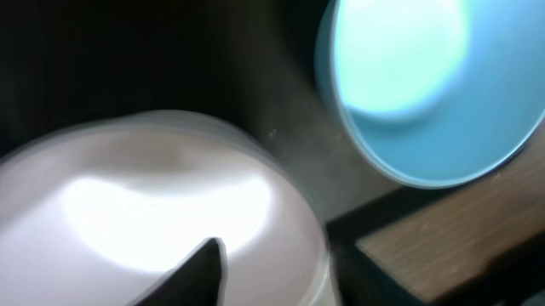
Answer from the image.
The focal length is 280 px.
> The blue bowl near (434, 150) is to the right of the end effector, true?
Yes
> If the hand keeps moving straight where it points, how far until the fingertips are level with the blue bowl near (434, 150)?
5.9 centimetres
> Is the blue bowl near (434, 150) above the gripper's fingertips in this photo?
Yes
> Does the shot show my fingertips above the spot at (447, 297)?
Yes
